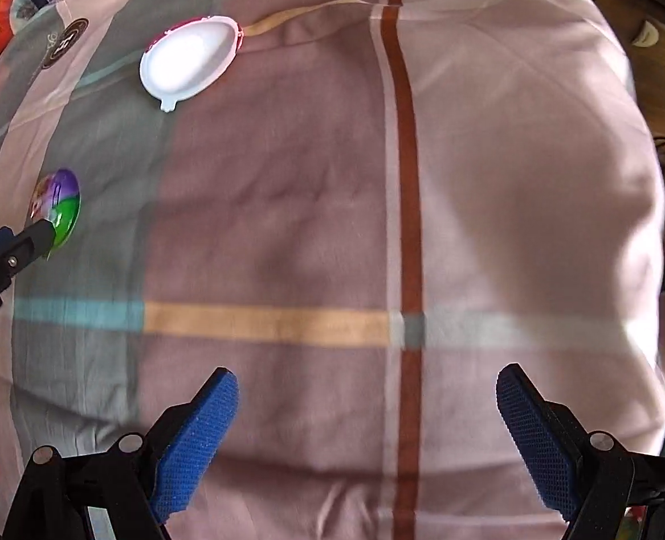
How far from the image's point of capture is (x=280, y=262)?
0.167 meters

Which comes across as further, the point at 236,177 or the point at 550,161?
the point at 236,177

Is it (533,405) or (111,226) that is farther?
(111,226)

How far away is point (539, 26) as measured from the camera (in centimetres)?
12.5

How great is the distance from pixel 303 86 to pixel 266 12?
0.098 meters

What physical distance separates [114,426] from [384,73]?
0.255 metres

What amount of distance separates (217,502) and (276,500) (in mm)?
35

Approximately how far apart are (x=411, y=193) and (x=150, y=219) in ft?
0.483

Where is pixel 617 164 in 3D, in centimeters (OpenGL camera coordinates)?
(12.4, 4.8, -11.2)

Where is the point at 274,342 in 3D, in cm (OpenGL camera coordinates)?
(-2.7, -3.3, -15.9)

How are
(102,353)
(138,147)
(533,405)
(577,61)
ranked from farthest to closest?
(138,147), (102,353), (577,61), (533,405)

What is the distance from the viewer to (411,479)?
132 millimetres

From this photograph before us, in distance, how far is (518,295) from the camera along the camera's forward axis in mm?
142

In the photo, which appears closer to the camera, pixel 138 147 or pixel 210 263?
pixel 210 263

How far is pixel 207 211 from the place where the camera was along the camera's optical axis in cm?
18.0

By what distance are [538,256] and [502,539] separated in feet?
0.422

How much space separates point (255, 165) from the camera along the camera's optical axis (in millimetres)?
181

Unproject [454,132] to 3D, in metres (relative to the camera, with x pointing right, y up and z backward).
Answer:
(0.060, 0.070, -0.159)

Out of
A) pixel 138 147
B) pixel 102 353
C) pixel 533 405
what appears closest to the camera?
pixel 533 405

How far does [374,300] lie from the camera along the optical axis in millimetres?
155

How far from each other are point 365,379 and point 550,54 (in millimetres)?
179

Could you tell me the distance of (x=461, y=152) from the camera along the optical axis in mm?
157

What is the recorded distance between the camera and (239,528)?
138 mm
